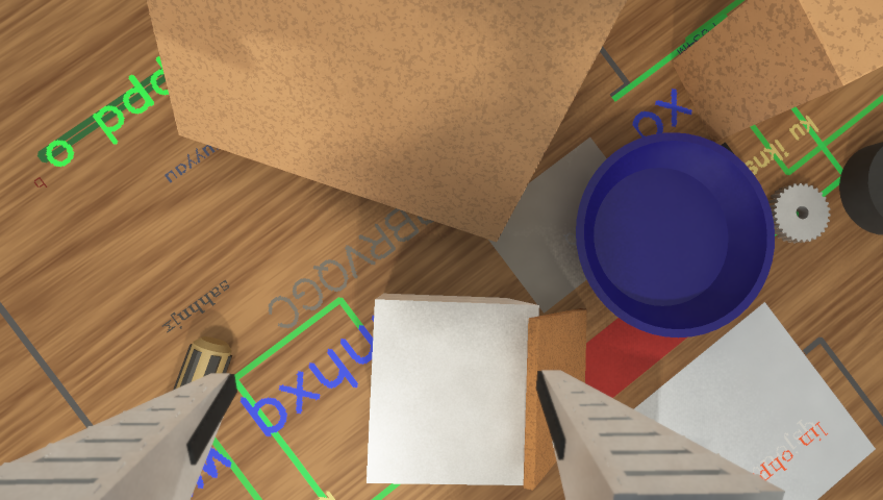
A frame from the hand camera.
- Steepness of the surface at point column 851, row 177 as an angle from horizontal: 90°
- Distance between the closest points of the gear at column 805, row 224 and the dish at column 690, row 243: 1.5 cm
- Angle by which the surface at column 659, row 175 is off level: 0°
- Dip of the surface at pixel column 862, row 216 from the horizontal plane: 90°
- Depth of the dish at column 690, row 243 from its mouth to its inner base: 1.6 cm
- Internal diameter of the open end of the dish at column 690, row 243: 10.2 cm
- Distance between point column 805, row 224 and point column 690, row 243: 6.7 cm
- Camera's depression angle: 85°
